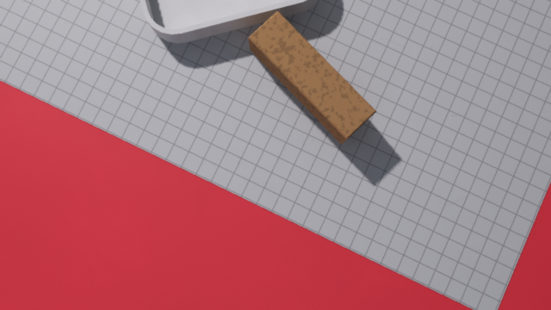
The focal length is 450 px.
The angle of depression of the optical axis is 84°.
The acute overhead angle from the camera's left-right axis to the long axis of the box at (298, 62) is 47°.
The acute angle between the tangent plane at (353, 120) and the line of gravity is 90°.
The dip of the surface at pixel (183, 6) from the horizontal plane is 0°.
